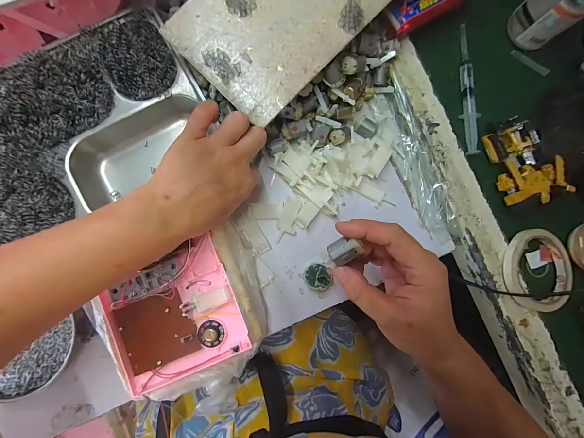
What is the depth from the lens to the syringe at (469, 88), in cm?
35.6
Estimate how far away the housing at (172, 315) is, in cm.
30.8
